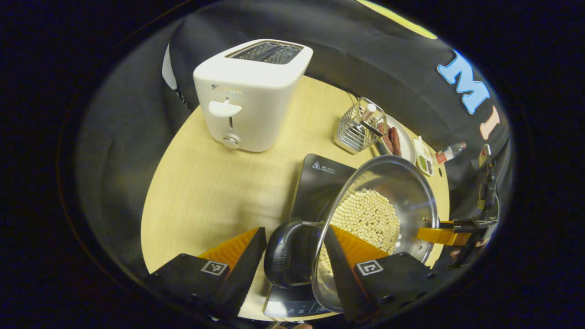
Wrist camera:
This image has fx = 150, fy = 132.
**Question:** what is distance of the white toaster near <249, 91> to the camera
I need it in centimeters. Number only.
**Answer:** 12

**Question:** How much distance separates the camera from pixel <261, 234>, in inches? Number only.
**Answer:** 5

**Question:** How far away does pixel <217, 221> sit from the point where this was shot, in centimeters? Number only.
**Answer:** 19

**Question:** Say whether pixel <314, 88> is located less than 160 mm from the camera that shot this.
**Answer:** no

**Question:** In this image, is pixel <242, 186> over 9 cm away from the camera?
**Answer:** yes

